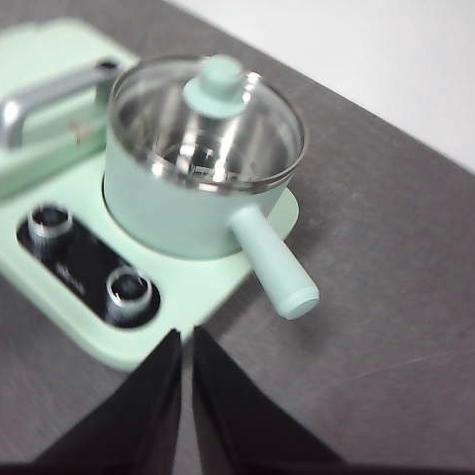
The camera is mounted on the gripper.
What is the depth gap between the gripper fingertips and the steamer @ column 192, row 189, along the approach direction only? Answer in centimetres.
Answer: 19.6 centimetres
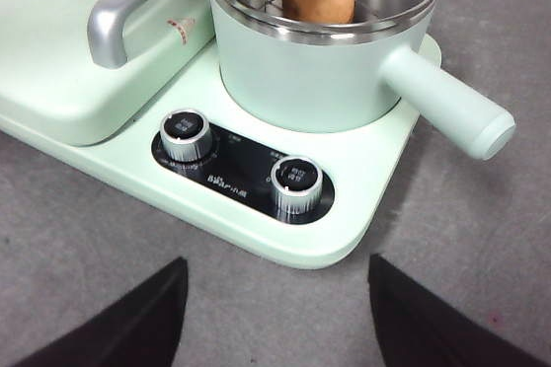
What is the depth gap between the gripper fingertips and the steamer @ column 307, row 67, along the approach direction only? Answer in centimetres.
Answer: 17.9 centimetres
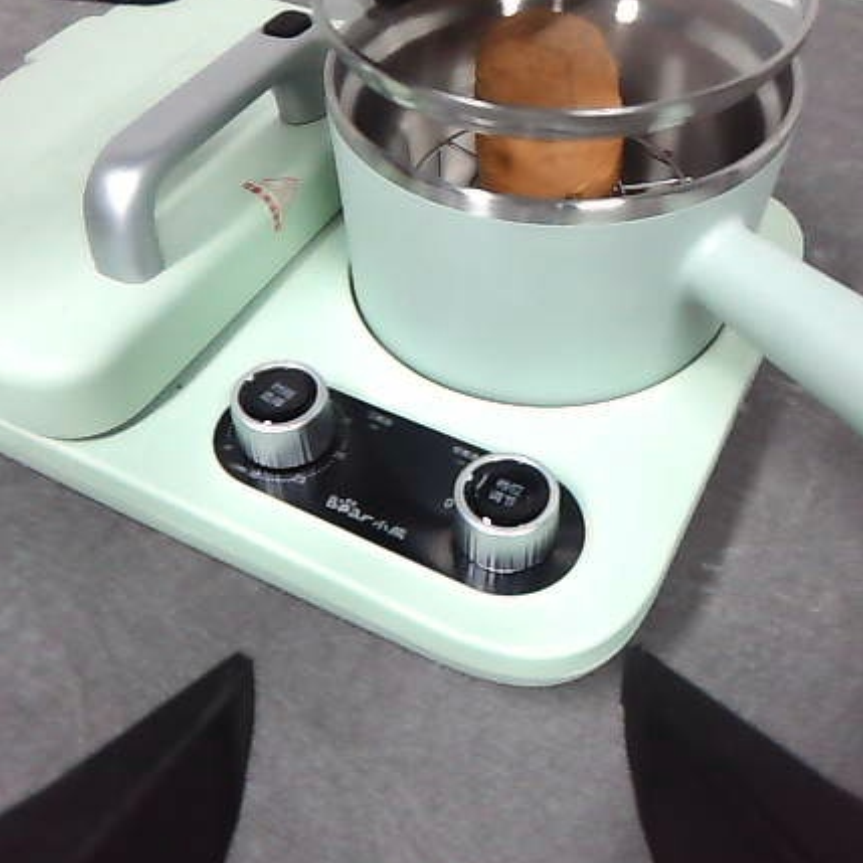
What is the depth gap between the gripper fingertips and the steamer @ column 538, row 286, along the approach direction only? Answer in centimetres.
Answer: 18.0 centimetres
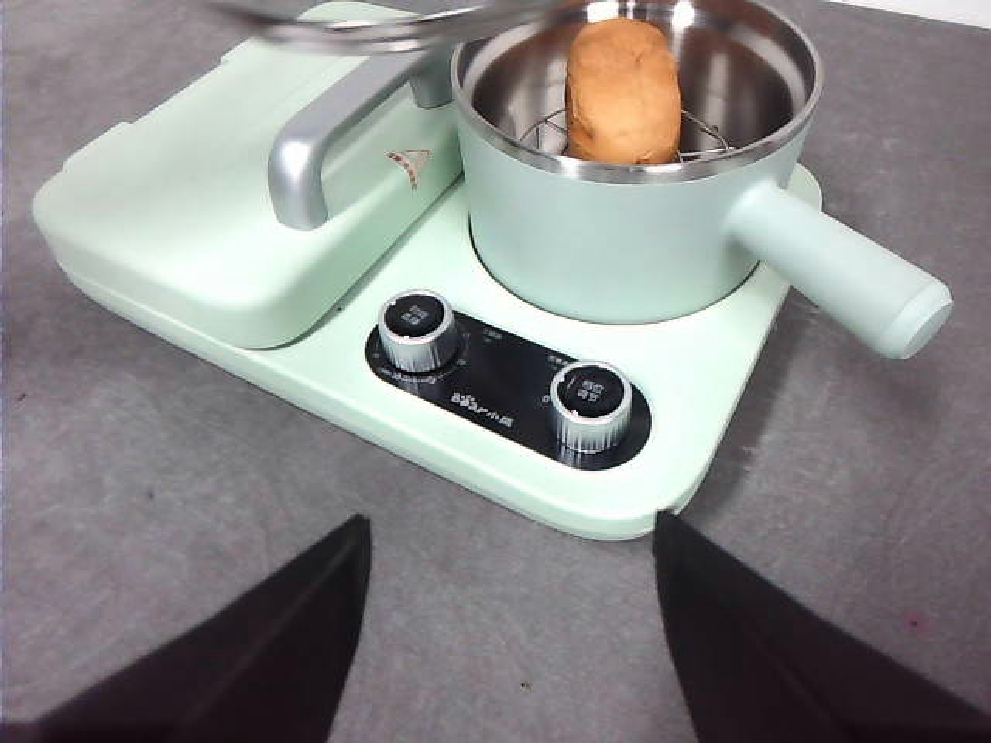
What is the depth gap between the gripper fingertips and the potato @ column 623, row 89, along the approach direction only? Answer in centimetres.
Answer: 22.3 centimetres
